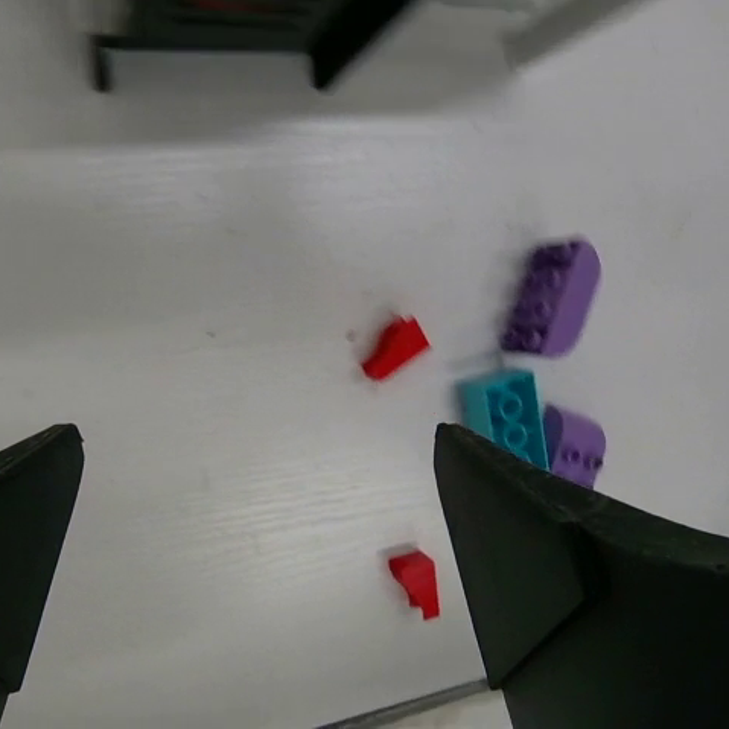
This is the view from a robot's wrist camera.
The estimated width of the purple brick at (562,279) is 0.036 m.
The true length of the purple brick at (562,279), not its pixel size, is 0.062 m.
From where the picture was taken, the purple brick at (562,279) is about 0.300 m away.
